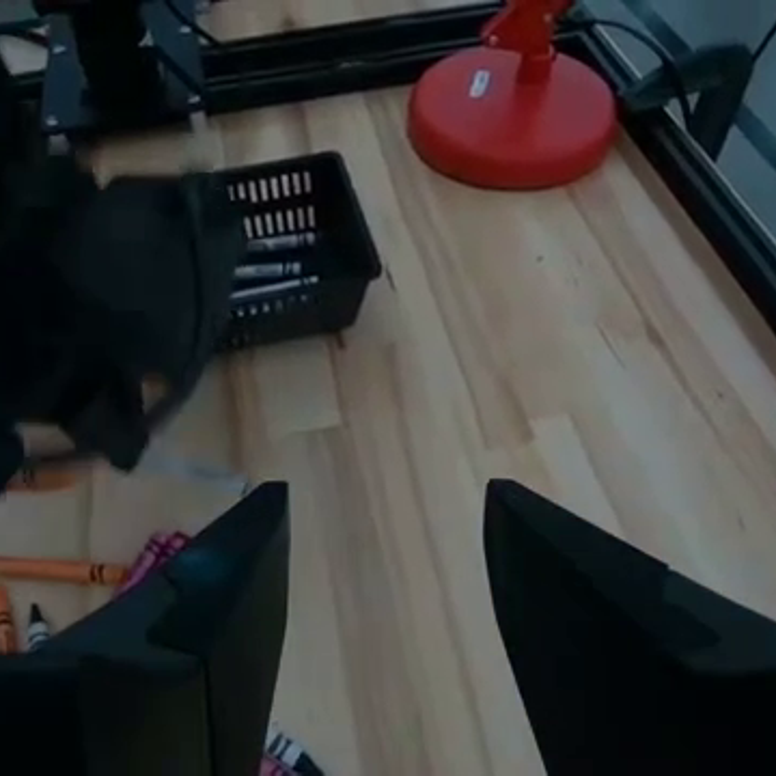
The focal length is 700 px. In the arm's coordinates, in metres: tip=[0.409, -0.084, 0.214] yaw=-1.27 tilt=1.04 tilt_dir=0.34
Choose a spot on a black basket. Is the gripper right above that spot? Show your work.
Black basket: at (283, 246)
Spot straight below the gripper: below the picture
Gap right in the picture ~ -0.050 m
Gap up in the picture ~ 0.300 m
Picture right, in the arm's axes = (cos(yaw), sin(yaw)) = (cos(-1.27), sin(-1.27)) = (0.296, -0.955)
Picture up, in the arm's axes = (-sin(yaw), cos(yaw)) = (0.955, 0.296)
Move = gap right * picture right + gap up * picture up = -0.050 * (0.296, -0.955) + 0.300 * (0.955, 0.296) = (0.272, 0.137) m
New position = tip + move = (0.409, -0.084) + (0.272, 0.137) = (0.681, 0.053) m
Distance to move = sqrt(0.272**2 + 0.137**2) = 0.305 m
Lined up (within 0.02 m)? 0.305 >= 0.02, so no
